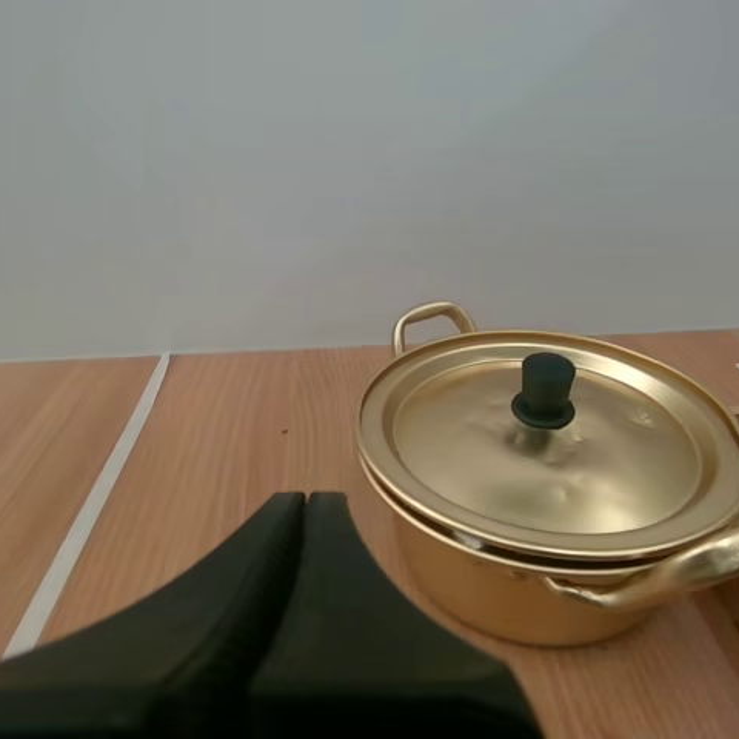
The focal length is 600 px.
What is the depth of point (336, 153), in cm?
42.2
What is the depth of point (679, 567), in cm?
19.6
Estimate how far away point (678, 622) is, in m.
0.262
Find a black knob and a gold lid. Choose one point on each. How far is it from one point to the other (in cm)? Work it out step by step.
Black knob: at (544, 407), depth ≈ 26.0 cm
Gold lid: at (647, 470), depth ≈ 24.2 cm
Difference in the image plane ≈ 4.4 cm
Depth difference = 26.0 - 24.2 = 1.8 cm
Total distance = √(difference in the image plane² + depth difference²) = √(4.4² + 1.8²) = 4.8 cm
